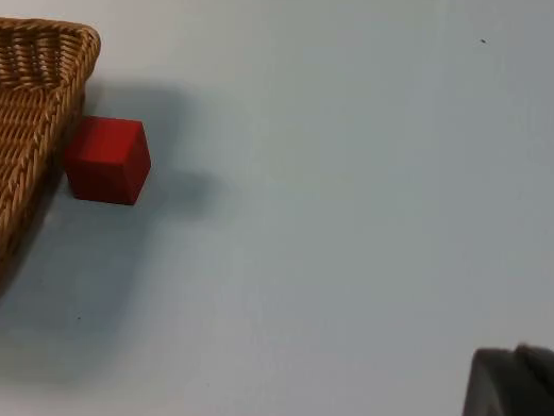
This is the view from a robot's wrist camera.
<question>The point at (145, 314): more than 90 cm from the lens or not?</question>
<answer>no</answer>
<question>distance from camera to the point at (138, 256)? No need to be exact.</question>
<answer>49 cm.</answer>
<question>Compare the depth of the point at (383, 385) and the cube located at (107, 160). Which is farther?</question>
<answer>The cube located at (107, 160), I'd say.</answer>
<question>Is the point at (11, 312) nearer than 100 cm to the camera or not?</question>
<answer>yes</answer>
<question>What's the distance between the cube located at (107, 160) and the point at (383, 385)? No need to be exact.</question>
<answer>Estimated: 26 cm.</answer>
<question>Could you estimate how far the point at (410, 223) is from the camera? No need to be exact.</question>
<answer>50 cm or so.</answer>
